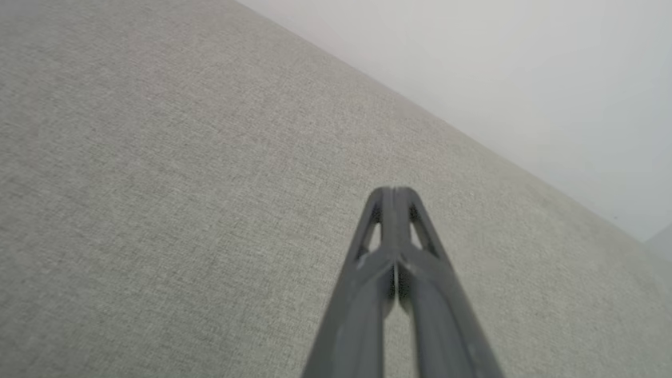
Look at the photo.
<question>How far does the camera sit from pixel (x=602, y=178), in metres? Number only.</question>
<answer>0.702</answer>
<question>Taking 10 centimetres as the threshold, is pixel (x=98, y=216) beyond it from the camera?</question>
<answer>Yep</answer>
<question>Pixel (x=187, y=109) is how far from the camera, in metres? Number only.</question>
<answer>0.288</answer>
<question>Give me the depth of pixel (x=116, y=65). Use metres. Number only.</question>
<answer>0.292</answer>
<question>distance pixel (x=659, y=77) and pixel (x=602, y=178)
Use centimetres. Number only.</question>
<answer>21.7</answer>
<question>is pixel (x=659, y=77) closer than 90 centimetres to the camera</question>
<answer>Yep</answer>
